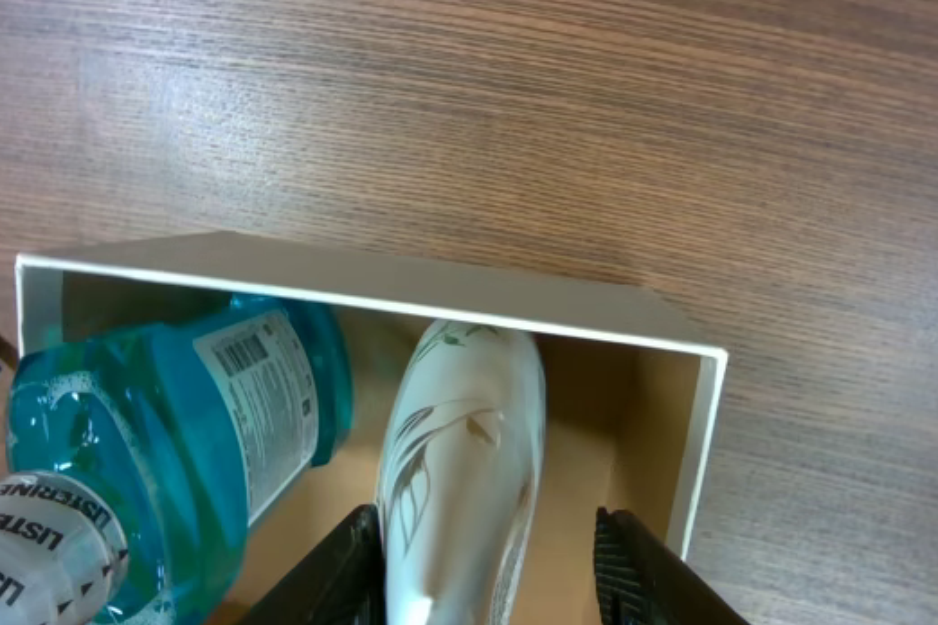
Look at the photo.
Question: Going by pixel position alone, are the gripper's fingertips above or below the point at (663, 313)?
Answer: below

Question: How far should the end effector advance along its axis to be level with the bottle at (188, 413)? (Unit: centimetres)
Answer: 4.6

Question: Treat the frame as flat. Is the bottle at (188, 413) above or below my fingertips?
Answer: above

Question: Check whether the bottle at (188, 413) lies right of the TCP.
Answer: no

